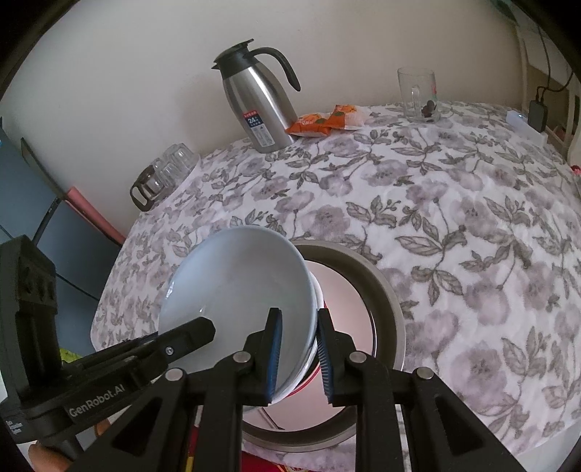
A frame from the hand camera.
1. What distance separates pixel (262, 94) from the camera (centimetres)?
About 37.9 cm
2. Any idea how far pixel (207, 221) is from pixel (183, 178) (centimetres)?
About 29.3 cm
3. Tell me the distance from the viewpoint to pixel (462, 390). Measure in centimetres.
About 14.0 cm
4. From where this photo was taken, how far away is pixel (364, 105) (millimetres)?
About 486 mm
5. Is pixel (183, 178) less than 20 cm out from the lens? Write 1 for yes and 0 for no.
0
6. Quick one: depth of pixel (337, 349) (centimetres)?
About 8.6 cm
